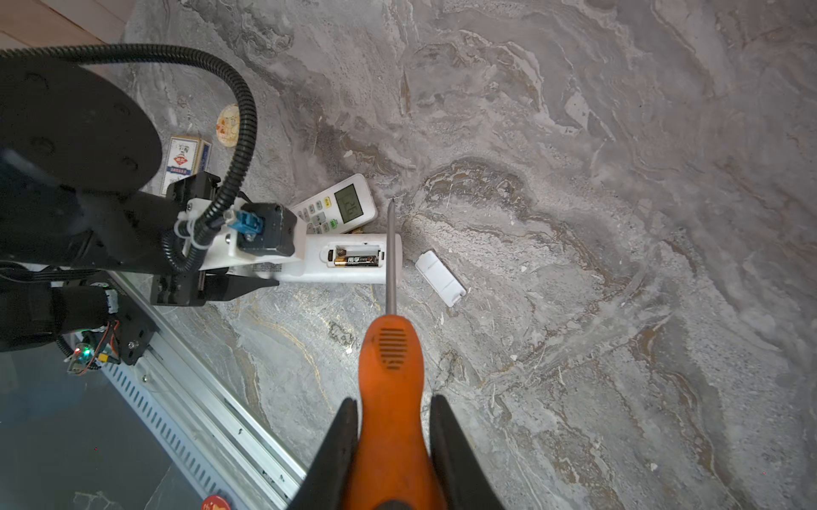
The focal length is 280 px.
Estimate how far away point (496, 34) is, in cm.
31.7
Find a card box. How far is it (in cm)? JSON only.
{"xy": [182, 161], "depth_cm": 40.5}
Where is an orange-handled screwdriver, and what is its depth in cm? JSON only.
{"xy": [392, 348], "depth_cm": 8.7}
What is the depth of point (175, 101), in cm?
44.1
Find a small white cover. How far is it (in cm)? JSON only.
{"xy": [439, 278], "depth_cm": 31.7}
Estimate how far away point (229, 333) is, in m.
0.390
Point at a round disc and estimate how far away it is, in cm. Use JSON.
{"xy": [227, 124], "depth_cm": 40.2}
